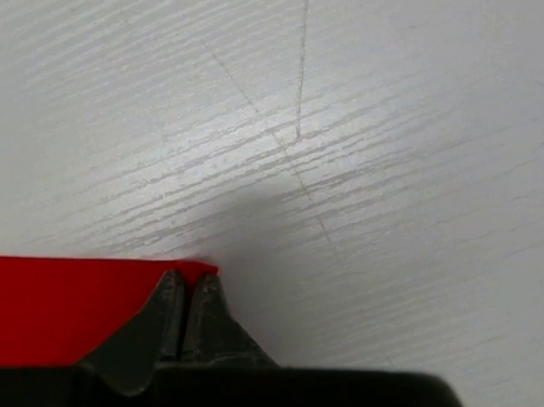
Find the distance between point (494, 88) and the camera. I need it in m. It's 0.16 meters away.
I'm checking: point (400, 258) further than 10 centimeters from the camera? Yep
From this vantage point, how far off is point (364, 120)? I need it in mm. Looks like 155 millimeters.
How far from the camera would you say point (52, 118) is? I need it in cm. 15 centimeters from the camera.
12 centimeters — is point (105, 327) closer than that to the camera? Nope
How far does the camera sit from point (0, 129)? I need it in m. I'd say 0.15 meters.
